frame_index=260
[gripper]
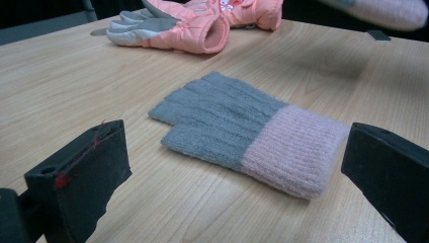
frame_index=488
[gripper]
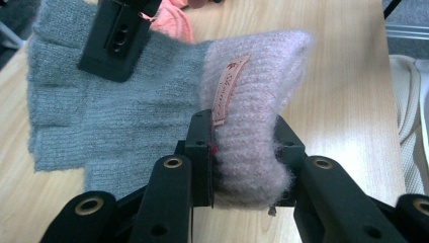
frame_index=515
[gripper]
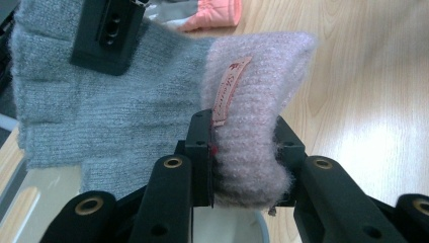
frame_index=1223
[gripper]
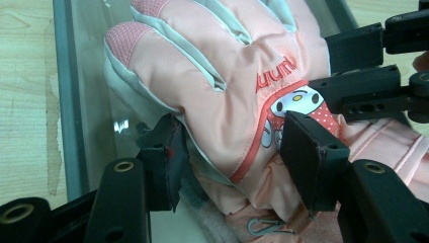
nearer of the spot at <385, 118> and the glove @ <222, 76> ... glove @ <222, 76>
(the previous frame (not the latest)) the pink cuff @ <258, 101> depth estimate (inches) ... 3.2
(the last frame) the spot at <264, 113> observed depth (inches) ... 3.4
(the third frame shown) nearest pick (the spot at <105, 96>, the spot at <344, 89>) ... spot at <105, 96>
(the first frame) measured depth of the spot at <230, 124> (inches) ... 7.0
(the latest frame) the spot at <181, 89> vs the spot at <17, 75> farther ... spot at <17, 75>
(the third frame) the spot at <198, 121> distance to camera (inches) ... 3.4
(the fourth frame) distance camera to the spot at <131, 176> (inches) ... 2.4
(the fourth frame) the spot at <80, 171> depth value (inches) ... 3.3
